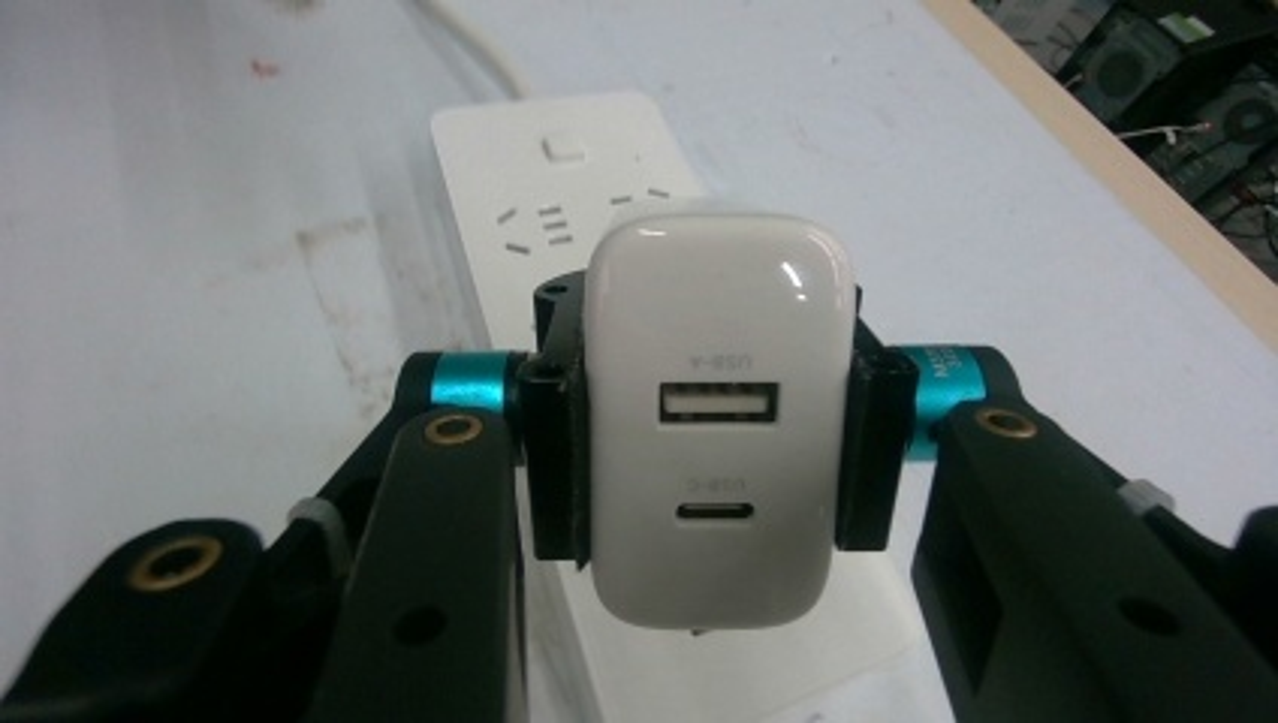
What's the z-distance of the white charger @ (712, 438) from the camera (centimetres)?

around 9.0cm

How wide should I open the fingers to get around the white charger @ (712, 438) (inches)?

around 1.4in

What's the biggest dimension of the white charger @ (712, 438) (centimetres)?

around 6.0cm

